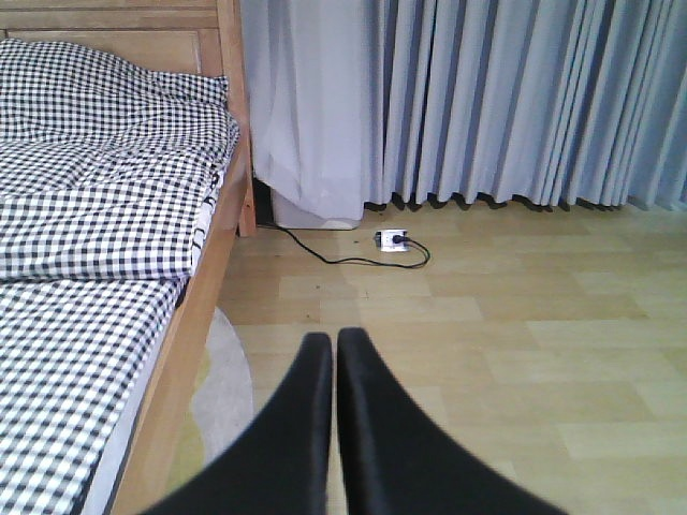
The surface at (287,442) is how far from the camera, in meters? 0.08
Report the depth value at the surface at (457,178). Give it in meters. 2.16
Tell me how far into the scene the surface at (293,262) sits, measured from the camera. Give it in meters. 1.85
